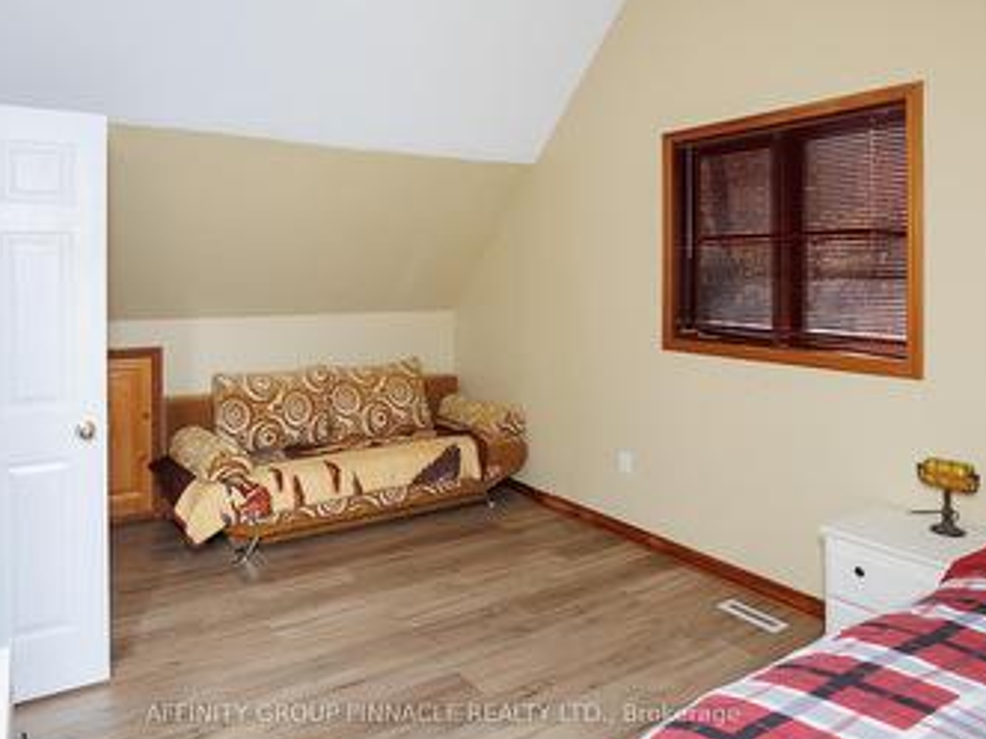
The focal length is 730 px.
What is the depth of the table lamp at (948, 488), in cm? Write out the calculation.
Edges: (947, 458), (947, 538)
Physical size: about 27.6 cm
Size in pixels = 538 - 458 = 80 px
Distance = focal length * physical size / size in pixels = 730 * 27.6 / 80 = 251.8 cm
